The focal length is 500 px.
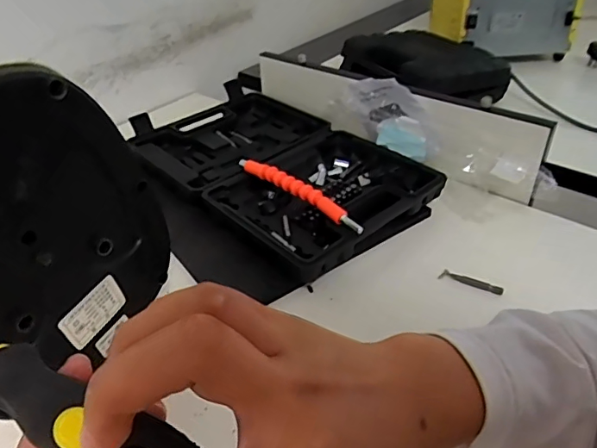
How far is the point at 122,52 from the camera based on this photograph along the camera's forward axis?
0.707m

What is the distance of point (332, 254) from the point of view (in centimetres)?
43.6

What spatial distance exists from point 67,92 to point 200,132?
0.352 m

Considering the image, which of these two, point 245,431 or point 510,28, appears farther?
point 510,28

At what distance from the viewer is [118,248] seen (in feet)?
1.202

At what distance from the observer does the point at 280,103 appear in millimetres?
695

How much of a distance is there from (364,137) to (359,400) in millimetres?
474

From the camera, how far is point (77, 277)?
34.3 centimetres

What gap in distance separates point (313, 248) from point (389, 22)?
3.000ft

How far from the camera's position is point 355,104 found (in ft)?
1.962

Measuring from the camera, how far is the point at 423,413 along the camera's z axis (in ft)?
0.654

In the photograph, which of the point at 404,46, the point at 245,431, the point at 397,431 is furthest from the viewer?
the point at 404,46

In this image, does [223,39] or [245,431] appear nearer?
[245,431]

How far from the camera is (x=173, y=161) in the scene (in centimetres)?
58.5

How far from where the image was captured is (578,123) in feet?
2.129

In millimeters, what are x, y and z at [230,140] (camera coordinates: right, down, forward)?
(-88, -109, 646)

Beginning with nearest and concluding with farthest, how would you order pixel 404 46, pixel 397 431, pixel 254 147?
pixel 397 431 < pixel 254 147 < pixel 404 46

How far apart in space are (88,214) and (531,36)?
76.4 cm

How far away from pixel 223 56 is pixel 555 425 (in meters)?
0.765

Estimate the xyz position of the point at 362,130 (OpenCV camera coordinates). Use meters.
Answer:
(0.079, -0.116, 0.614)

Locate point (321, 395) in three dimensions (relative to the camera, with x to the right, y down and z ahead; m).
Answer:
(0.008, 0.057, 0.166)

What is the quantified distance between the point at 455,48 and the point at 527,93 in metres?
0.134

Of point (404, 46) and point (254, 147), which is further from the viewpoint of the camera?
point (404, 46)
